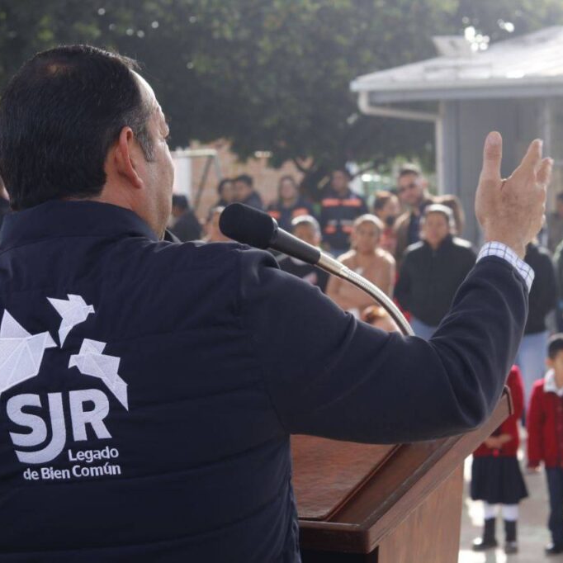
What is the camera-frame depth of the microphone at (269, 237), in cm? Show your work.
Edge pixels: (220, 216), (319, 251)
Real size across the view ≈ 16.5 cm
Size in the image = sqrt((319 - 220)^2 + (251 - 216)^2) = 105 px
Focal length ≈ 1220 px
Distance = focal length * real size / size in the image = 1220 * 16.5 / 105 = 191.7 cm
